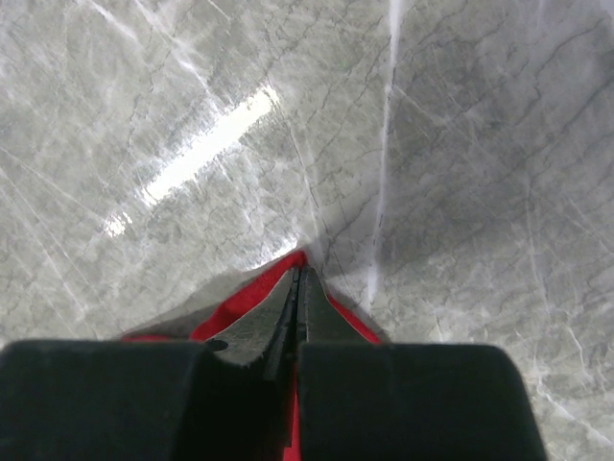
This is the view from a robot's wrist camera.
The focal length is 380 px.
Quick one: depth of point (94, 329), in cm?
19.3 cm
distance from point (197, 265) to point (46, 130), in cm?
7.6 cm
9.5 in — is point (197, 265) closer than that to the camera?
yes
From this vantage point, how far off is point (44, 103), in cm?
13.5 cm
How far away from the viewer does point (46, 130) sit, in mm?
141 mm
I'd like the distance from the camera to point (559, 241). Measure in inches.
5.0 in
